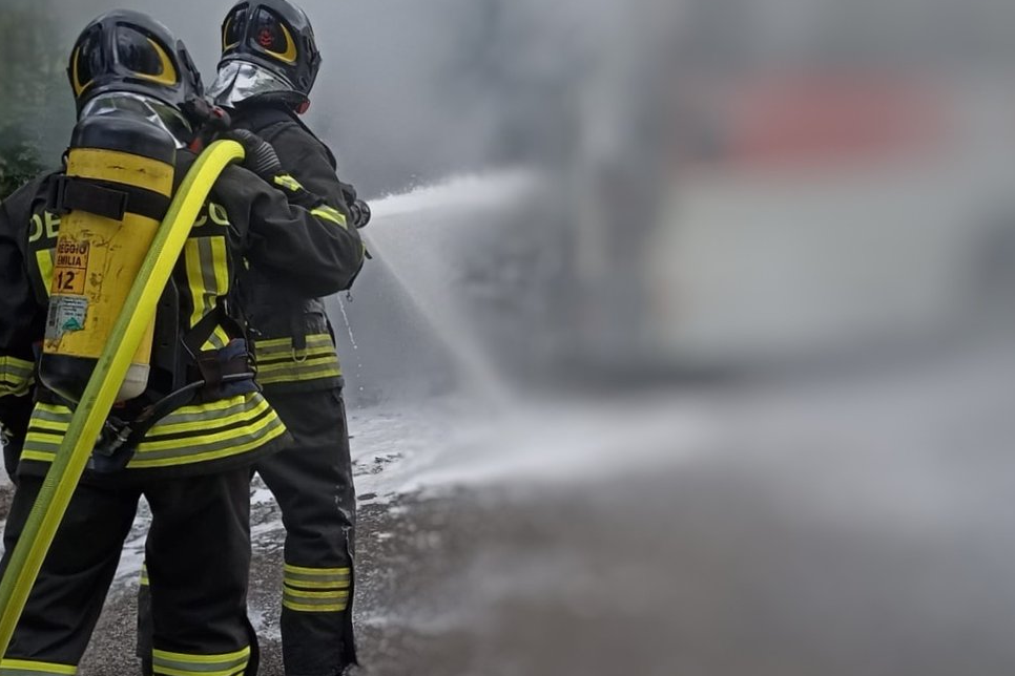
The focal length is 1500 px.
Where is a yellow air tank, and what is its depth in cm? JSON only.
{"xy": [104, 244], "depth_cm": 282.1}
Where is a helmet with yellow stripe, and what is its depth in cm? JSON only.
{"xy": [131, 60], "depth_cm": 299.9}
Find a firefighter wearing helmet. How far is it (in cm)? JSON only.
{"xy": [145, 432], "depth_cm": 301.0}
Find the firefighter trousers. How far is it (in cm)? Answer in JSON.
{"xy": [179, 638], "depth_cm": 317.7}
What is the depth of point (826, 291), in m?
1.430
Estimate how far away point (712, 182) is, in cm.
141.3
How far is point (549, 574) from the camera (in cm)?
150.5
